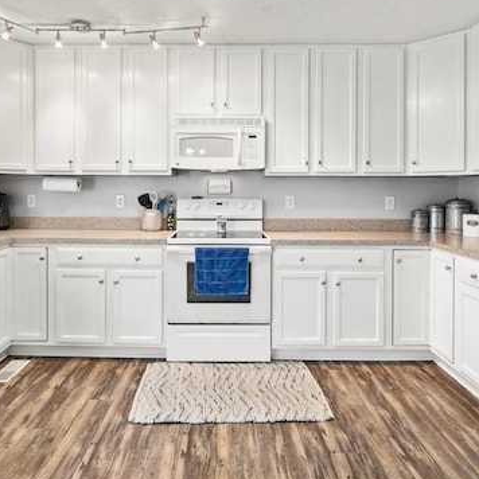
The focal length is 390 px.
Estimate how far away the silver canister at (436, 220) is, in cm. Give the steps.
Endpoints: (435, 203), (437, 233)
Real size: about 25.4 cm
Size in pixels = sqrt((437 - 435)^2 + (233 - 203)^2) = 30 px
Depth = focal length * real size / size in pixels = 390 * 25.4 / 30 = 330.2 cm
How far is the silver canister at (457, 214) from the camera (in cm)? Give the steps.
Endpoints: (458, 197), (459, 234)
Real size: about 30.2 cm
Size in pixels = sqrt((459 - 458)^2 + (234 - 197)^2) = 37 px
Depth = focal length * real size / size in pixels = 390 * 30.2 / 37 = 318.3 cm
